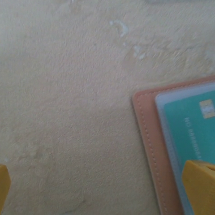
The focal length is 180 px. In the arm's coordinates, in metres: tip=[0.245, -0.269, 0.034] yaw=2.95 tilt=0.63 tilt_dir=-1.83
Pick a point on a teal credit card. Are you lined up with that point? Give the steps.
Teal credit card: pixel (201, 129)
Going straight down, the gripper lands at: (92, 165)
Error right in the image ≈ 0.066 m
Error up in the image ≈ 0.022 m
Image right, in the arm's axes = (cos(yaw), sin(yaw)) = (cos(2.95), sin(2.95)) = (-0.982, 0.190)
Image up, in the arm's axes = (-sin(yaw), cos(yaw)) = (-0.190, -0.982)
Move = error right * image right + error up * image up = 0.066 * (-0.982, 0.190) + 0.022 * (-0.190, -0.982) = (-0.069, -0.009) m
Goal = tip + move = (0.245, -0.269) + (-0.069, -0.009) = (0.176, -0.278) m
Distance to move = sqrt((-0.069)^2 + (-0.009)^2) = 0.070 m
Lined up (within 0.02 m)? 0.070 >= 0.02, so no
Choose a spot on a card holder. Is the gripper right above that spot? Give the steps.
Card holder: pixel (148, 143)
Going straight down, the gripper lands at: (92, 165)
Error right in the image ≈ 0.035 m
Error up in the image ≈ 0.013 m
Image right, in the arm's axes = (cos(yaw), sin(yaw)) = (cos(2.95), sin(2.95)) = (-0.982, 0.190)
Image up, in the arm's axes = (-sin(yaw), cos(yaw)) = (-0.190, -0.982)
Move = error right * image right + error up * image up = 0.035 * (-0.982, 0.190) + 0.013 * (-0.190, -0.982) = (-0.037, -0.006) m
Goal = tip + move = (0.245, -0.269) + (-0.037, -0.006) = (0.208, -0.275) m
Distance to move = sqrt((-0.037)^2 + (-0.006)^2) = 0.037 m
Lined up (within 0.02 m)? 0.037 >= 0.02, so no
